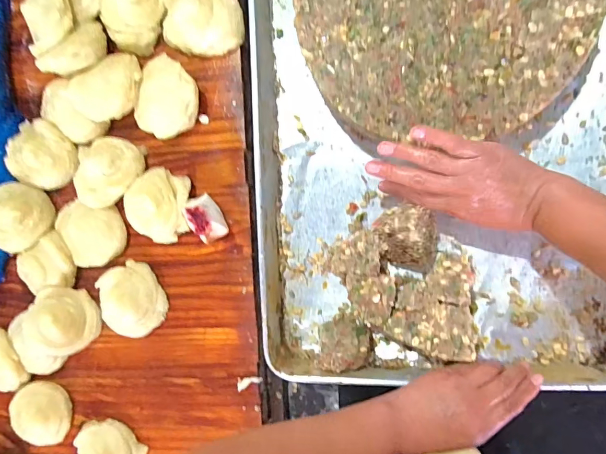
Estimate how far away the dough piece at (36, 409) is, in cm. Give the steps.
Endpoints: (40, 380), (40, 446)
Real size ≈ 8.5 cm
Apparent size = 446 - 380 = 66 px
Focal length ≈ 400 px
Distance = focal length · real size / apparent size = 400 · 8.5 / 66 = 51.5 cm
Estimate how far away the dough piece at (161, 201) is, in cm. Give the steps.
Endpoints: (157, 167), (157, 243)
Real size ≈ 8.9 cm
Apparent size = 243 - 167 = 76 px
Distance = focal length · real size / apparent size = 400 · 8.9 / 76 = 46.8 cm
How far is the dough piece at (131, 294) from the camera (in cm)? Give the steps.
Endpoints: (131, 259), (131, 338)
Real size ≈ 9.5 cm
Apparent size = 338 - 259 = 79 px
Distance = focal length · real size / apparent size = 400 · 9.5 / 79 = 48.1 cm
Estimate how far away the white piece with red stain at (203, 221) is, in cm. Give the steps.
Endpoints: (194, 197), (214, 241)
Real size ≈ 5.5 cm
Apparent size = √((214 - 194)² + (241 - 197)²) = 48 px
Distance = focal length · real size / apparent size = 400 · 5.5 / 48 = 45.8 cm
